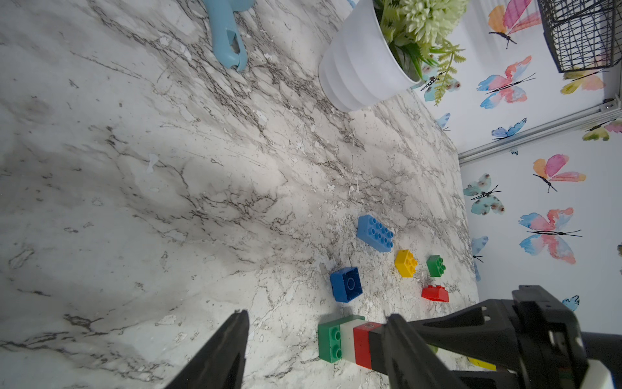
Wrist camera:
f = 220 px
1. Tell me if the tool tip is pointed at the blue square located at <344, 278> with no more than 5.1 cm of miss.
nope
2. Compute the distance along the gripper's forward axis from the finger tips to the blue square located at <344, 278>. In cm, please. Just the number.
13.7
